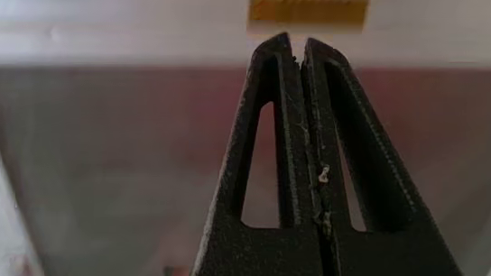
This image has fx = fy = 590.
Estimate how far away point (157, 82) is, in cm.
50.7
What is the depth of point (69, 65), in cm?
49.2
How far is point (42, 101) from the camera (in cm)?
51.9
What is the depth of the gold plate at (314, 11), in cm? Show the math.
Physical size ≈ 9.1 cm
Opposite edges: (249, 10), (366, 12)
Size in pixels = √((366 - 249)² + (12 - 10)²) = 117 px
Depth = focal length · physical size / size in pixels = 590 · 9.1 / 117 = 45.9 cm
